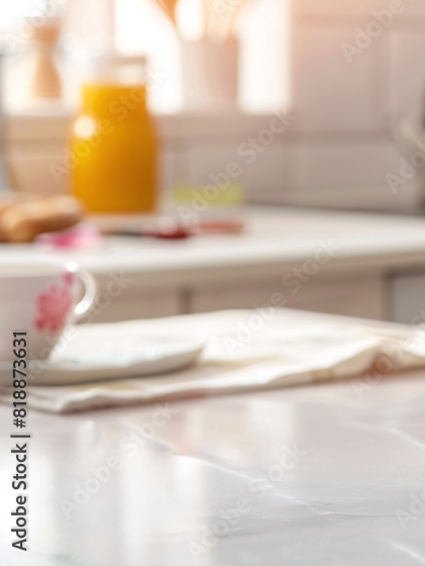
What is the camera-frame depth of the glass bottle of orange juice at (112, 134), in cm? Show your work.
Edges: (113, 54), (112, 214)
Physical span across the line of sight ≈ 15.3 cm
Apparent span = √((113 - 112)² + (214 - 54)²) = 160 px
Focal length ≈ 2390 px
Distance from the camera = focal length · physical span / apparent span = 2390 · 15.3 / 160 = 228.5 cm
